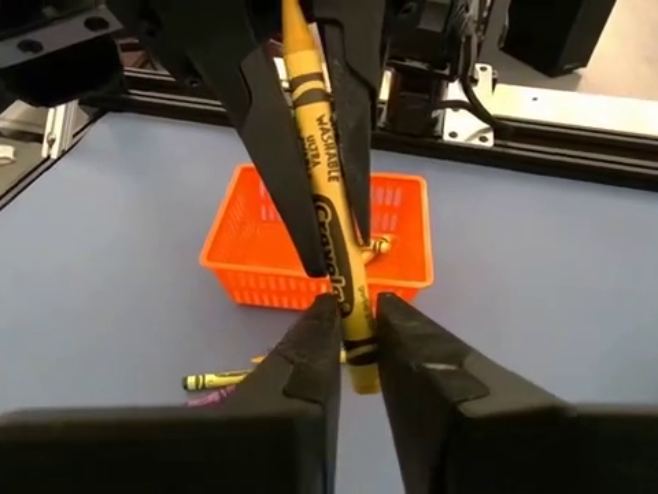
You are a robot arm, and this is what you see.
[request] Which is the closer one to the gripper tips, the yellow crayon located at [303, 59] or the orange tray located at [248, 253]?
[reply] yellow crayon
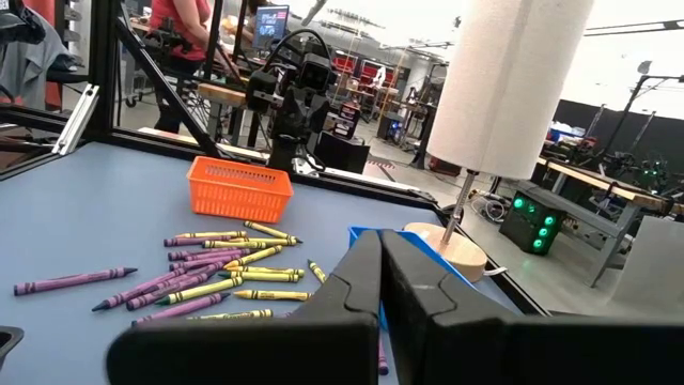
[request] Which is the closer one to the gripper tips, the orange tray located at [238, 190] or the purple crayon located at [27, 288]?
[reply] purple crayon
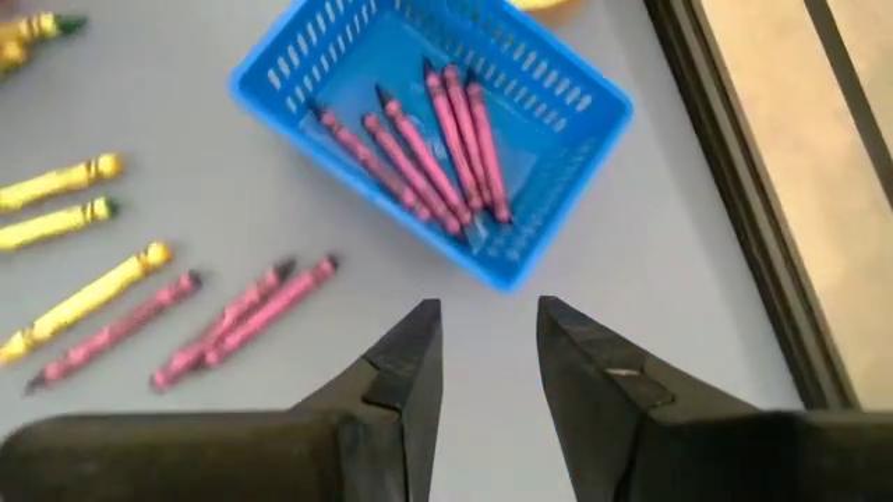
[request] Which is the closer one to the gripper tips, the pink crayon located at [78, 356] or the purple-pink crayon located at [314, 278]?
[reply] purple-pink crayon
